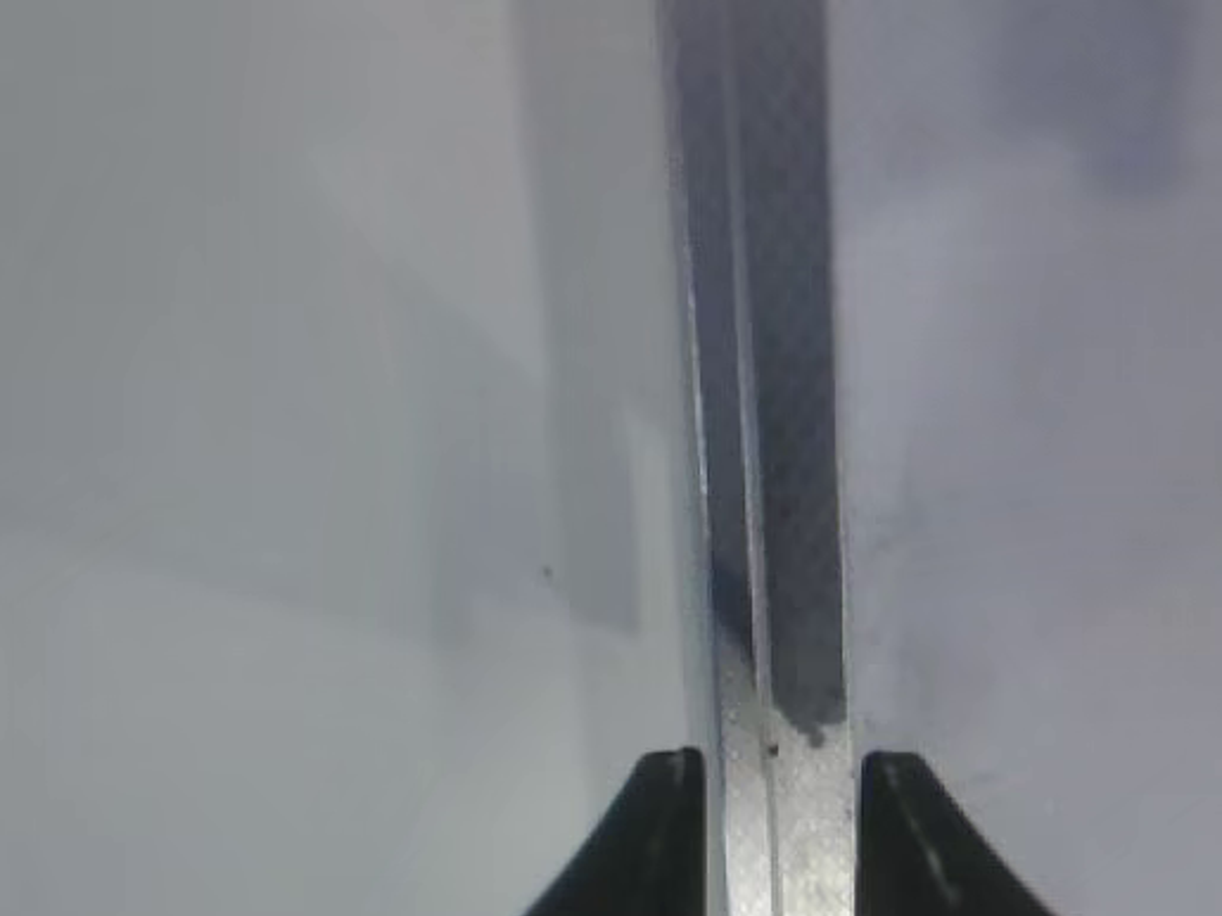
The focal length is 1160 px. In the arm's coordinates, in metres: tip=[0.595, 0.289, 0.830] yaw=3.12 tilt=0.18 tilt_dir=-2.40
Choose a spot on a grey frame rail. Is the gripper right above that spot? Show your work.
Grey frame rail: pixel (774, 473)
Spot straight below the gripper: (750, 728)
Gap right in the image ≈ 0.002 m
Gap up in the image ≈ 0.032 m
Image right, in the arm's axes = (cos(yaw), sin(yaw)) = (cos(3.12), sin(3.12)) = (-1.000, 0.022)
Image up, in the arm's axes = (-sin(yaw), cos(yaw)) = (-0.022, -1.000)
Move = gap right × image right + gap up × image up = 0.002 × (-1.000, 0.022) + 0.032 × (-0.022, -1.000) = (-0.003, -0.032) m
New position = tip + move = (0.595, 0.289) + (-0.003, -0.032) = (0.592, 0.257) m
Length of the move = √((-0.003)² + (-0.032)²) = 0.032 m
Lined up (within 0.02 m)? 0.032 ≥ 0.02, so no
